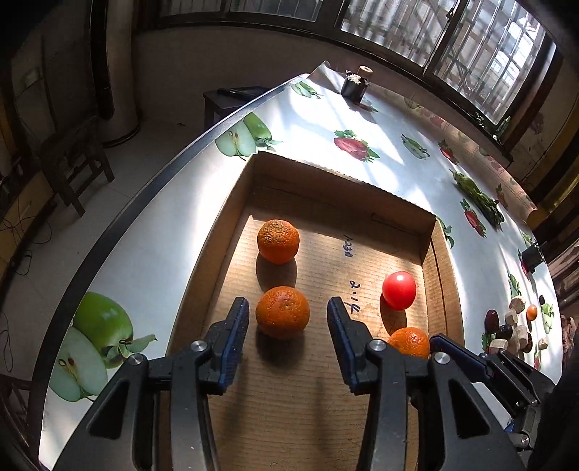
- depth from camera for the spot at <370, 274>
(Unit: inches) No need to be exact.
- 7 in.
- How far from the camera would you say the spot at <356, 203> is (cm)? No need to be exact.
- 21 cm.
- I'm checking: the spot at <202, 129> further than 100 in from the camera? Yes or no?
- No.
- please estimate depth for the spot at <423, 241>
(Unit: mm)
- 217 mm.
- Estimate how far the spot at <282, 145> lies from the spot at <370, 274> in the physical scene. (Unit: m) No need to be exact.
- 0.18 m.
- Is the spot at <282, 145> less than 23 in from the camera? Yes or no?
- Yes.
